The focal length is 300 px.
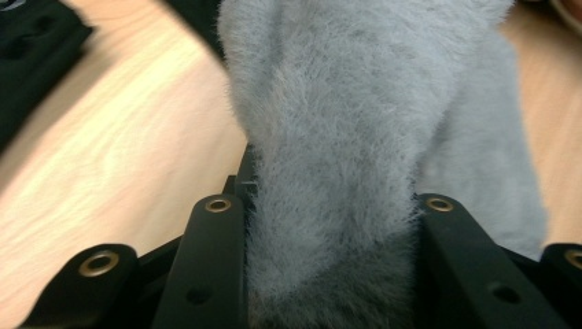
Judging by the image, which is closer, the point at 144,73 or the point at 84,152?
the point at 84,152

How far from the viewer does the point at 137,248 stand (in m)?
0.154

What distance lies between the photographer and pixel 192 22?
19.5 cm

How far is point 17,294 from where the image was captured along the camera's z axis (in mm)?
138

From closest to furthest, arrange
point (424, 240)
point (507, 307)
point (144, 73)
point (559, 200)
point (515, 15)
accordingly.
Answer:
point (507, 307) → point (424, 240) → point (144, 73) → point (559, 200) → point (515, 15)

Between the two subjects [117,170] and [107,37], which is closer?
[117,170]

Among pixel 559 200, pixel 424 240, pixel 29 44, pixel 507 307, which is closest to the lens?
pixel 507 307

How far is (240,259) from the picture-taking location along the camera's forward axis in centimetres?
5.9

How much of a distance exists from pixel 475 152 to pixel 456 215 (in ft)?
0.552

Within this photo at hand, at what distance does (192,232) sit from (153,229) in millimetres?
106

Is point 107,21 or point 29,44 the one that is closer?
point 29,44

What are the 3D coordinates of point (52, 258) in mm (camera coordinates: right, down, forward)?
(-116, 47, 145)

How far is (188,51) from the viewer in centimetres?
19.3

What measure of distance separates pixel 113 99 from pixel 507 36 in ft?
1.066

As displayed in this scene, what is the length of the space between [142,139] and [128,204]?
3.8 centimetres

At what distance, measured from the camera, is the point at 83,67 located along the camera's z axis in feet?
0.573

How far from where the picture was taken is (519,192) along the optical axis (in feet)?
0.703

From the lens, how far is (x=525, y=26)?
27.8 centimetres

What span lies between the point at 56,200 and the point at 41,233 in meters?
0.017

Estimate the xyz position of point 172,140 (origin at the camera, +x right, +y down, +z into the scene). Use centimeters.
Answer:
(-6.9, -1.4, 17.4)

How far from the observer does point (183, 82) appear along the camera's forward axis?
186 millimetres

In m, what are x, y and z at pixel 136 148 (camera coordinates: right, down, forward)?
(-0.087, -0.009, 0.168)

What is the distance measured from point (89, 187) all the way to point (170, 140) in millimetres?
48
